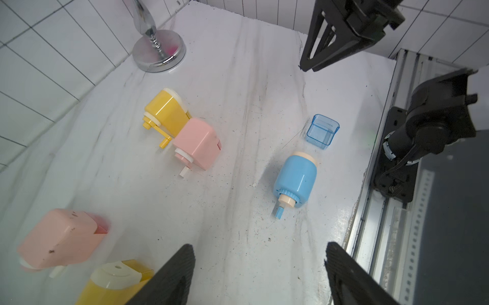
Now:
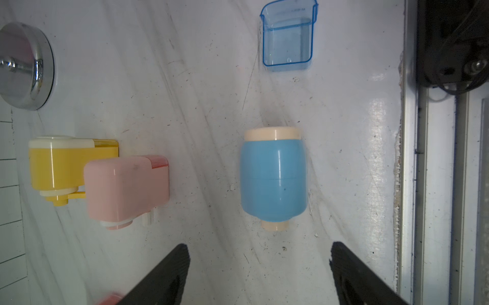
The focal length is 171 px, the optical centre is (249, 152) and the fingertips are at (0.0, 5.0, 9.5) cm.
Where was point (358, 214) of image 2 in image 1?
[323, 237]
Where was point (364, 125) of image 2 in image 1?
[341, 190]
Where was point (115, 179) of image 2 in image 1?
[206, 134]
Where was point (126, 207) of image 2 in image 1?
[199, 152]
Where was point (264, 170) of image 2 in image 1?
[296, 169]
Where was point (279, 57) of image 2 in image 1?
[313, 137]
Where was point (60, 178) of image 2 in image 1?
[161, 114]
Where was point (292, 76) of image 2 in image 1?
[315, 148]
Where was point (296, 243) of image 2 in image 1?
[278, 239]
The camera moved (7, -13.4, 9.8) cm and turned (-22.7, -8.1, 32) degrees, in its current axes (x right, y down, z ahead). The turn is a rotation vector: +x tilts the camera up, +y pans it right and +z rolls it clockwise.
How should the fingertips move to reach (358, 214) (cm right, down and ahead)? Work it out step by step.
Match in image 1: (323, 237)
Lens distortion: small
Without the rotation = (323, 237) rotated by (22.7, 8.1, -32) degrees = (364, 112)
Disparity in y = 112 − 214 = -102 px
Pixels from centre = 112 − 152 = -40 px
Depth = (focal length × move down − pixels from centre × move ahead) ÷ disparity = (171 × (-13.4) − (-40) × 9.8) ÷ (-102) = (-2291.4 − (-392)) ÷ (-102) = -1899.4 ÷ (-102) = 18.6 cm
Right of the camera ≈ 11.9 cm
Down from the camera ≈ 6.3 cm
Offset = (right, down, depth) − fingertips = (11.9, 6.3, 18.6) − (0.0, 5.0, 9.5) = (11.9, 1.3, 9.1) cm
If I closed now, would that point be between the fingertips? no
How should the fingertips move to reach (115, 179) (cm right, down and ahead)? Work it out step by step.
Match in image 1: (206, 134)
Lens distortion: small
Without the rotation = (206, 134) rotated by (22.7, 8.1, -32) degrees = (205, 86)
Disparity in y = 86 − 179 = -93 px
Pixels from centre = 86 − 152 = -66 px
Depth = (focal length × move down − pixels from centre × move ahead) ÷ disparity = (171 × (-13.4) − (-66) × 9.8) ÷ (-93) = (-2291.4 − (-646.8)) ÷ (-93) = -1644.6 ÷ (-93) = 17.7 cm
Right of the camera ≈ -14.0 cm
Down from the camera ≈ 2.6 cm
Offset = (right, down, depth) − fingertips = (-14.0, 2.6, 17.7) − (0.0, 5.0, 9.5) = (-14.0, -2.4, 8.2) cm
If I closed now, would that point be between the fingertips? no
